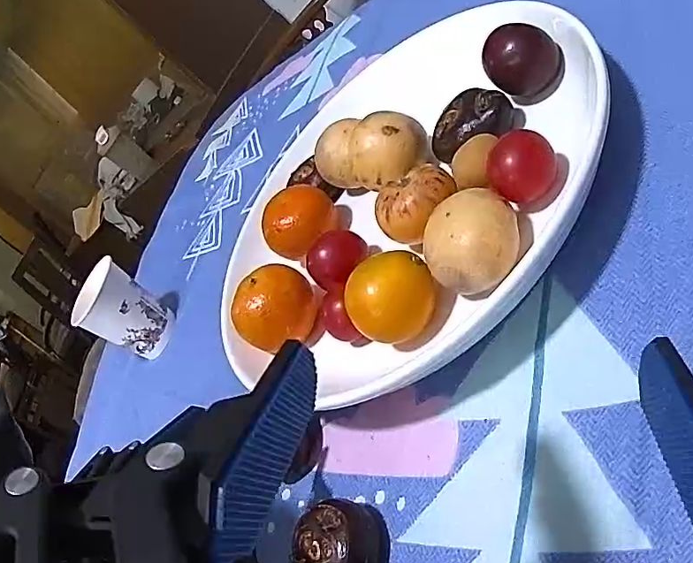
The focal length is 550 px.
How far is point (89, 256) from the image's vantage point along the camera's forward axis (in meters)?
1.744

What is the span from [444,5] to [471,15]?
0.429 feet

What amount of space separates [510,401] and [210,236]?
0.404 meters

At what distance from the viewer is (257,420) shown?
95mm

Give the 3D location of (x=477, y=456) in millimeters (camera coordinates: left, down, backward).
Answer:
(-46, 67, -195)

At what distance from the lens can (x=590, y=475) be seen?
157 mm

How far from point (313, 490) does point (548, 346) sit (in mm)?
134

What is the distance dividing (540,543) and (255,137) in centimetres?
52.0

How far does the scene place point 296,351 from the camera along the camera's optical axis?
11.5cm

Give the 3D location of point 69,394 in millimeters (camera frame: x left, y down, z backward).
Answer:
(1775, 743, -3075)

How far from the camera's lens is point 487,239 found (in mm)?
200

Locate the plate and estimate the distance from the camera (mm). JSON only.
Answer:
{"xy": [592, 98], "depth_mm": 197}

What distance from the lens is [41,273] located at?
1882mm

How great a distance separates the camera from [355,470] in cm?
23.9

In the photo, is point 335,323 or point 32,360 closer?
point 335,323

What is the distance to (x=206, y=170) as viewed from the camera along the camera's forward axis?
0.669 metres

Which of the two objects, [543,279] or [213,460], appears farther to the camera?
[543,279]

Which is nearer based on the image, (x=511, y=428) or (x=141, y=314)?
(x=511, y=428)
